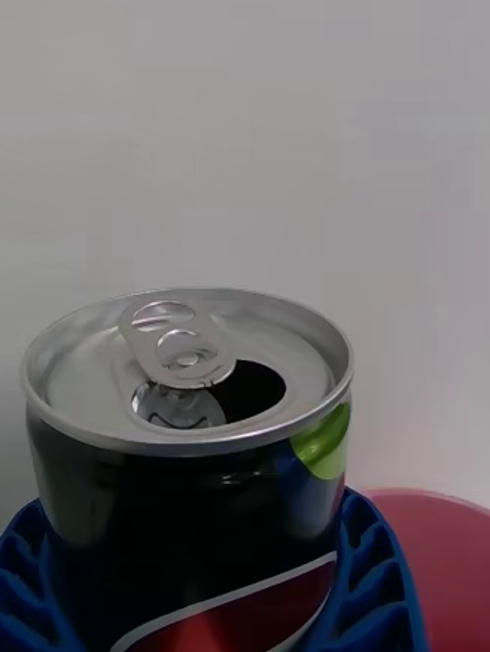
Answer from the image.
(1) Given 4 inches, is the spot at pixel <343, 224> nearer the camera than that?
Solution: no
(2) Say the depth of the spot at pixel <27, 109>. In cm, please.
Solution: 13.1 centimeters
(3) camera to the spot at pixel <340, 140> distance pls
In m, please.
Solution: 0.208 meters
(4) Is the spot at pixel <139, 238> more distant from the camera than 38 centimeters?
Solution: no
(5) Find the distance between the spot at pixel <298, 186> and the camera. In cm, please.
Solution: 20.4 centimeters
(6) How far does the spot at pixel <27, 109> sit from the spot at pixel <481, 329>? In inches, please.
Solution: 12.3 inches
